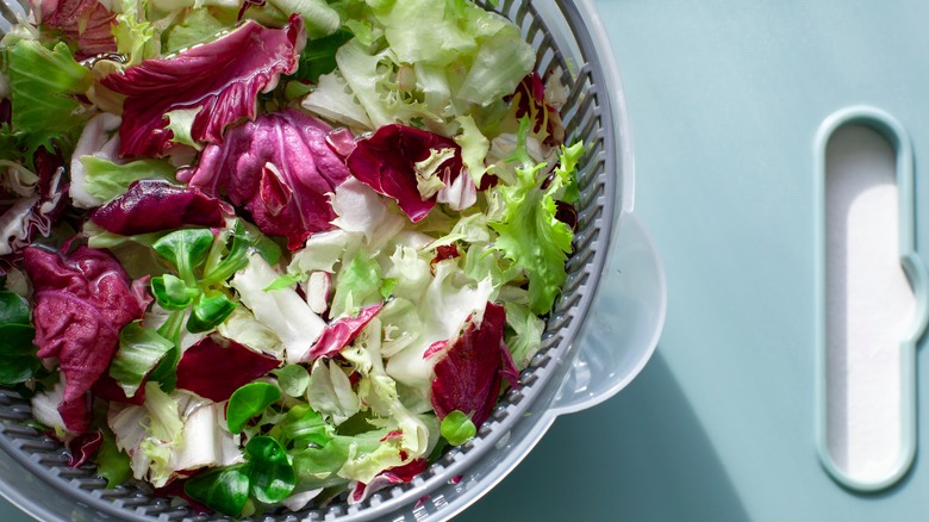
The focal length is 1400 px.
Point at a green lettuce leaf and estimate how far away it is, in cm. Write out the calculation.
Position in the image: (535, 228)
Endpoints: (523, 120), (544, 311)
Apparent size = sqrt((544 - 523)**2 + (311 - 120)**2) = 192 px
Actual size ~ 6.3 cm
Distance from the camera = focal length * actual size / apparent size = 1400 * 6.3 / 192 = 45.9 cm
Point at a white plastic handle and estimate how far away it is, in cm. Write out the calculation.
Position in the image: (618, 323)
Endpoints: (585, 409), (647, 232)
Apparent size = sqrt((647 - 585)**2 + (409 - 232)**2) = 188 px
Actual size ~ 6.0 cm
Distance from the camera = focal length * actual size / apparent size = 1400 * 6.0 / 188 = 44.7 cm
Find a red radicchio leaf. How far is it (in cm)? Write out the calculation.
Position in the image: (205, 84)
Endpoints: (119, 129), (305, 36)
Apparent size = sqrt((305 - 119)**2 + (129 - 36)**2) = 208 px
Actual size ~ 7.1 cm
Distance from the camera = focal length * actual size / apparent size = 1400 * 7.1 / 208 = 47.8 cm
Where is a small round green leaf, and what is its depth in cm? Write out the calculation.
Position in the image: (269, 470)
Endpoints: (260, 436), (278, 501)
Apparent size = sqrt((278 - 260)**2 + (501 - 436)**2) = 67 px
Actual size ~ 2.2 cm
Distance from the camera = focal length * actual size / apparent size = 1400 * 2.2 / 67 = 46.0 cm
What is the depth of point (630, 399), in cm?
51.7
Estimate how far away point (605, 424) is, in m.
0.52
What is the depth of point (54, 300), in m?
0.46
